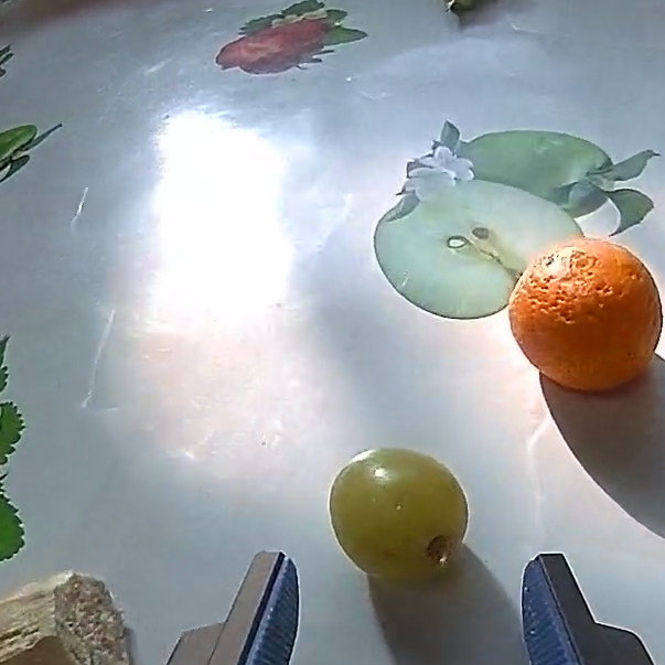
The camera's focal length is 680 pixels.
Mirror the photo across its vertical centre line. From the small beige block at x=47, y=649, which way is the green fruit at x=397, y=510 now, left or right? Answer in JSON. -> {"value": "left"}
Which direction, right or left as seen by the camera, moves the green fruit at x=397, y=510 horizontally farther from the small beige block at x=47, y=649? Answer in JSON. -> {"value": "right"}
